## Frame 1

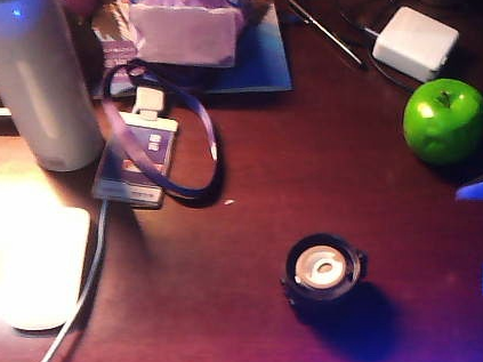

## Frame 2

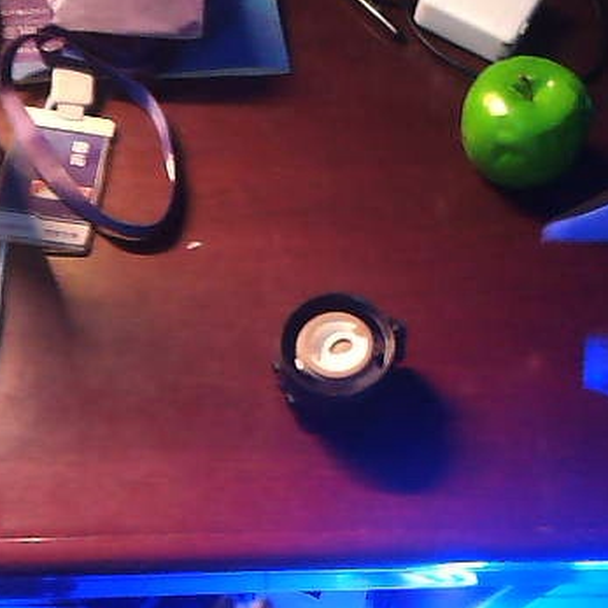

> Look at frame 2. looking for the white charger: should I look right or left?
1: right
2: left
1
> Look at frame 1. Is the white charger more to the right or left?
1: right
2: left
1
